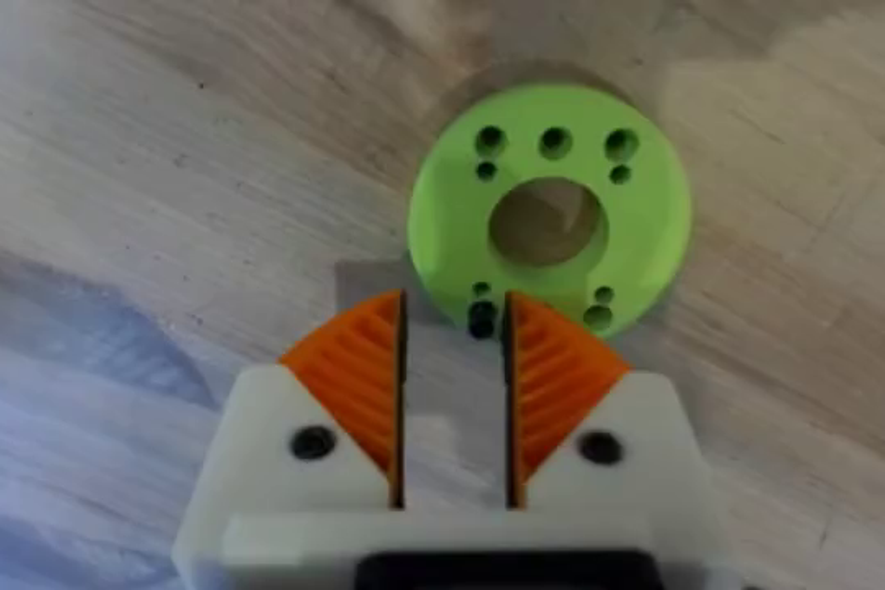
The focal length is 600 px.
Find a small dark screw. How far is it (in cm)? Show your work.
Location: (313, 441)
Endpoints: (290, 442), (335, 442)
Apparent span = 335 − 290 = 45 px
True span ≈ 1.1 cm
Distance = focal length × true span / apparent span = 600 × 1.1 / 45 = 14.7 cm
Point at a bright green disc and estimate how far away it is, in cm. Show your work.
Location: (608, 149)
Endpoints: (412, 198), (688, 217)
Apparent span = √((688 − 412)² + (217 − 198)²) = 277 px
True span ≈ 8.6 cm
Distance = focal length × true span / apparent span = 600 × 8.6 / 277 = 18.6 cm
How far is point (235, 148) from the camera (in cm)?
20.3
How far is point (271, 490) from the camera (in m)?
0.129
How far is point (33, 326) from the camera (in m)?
0.237
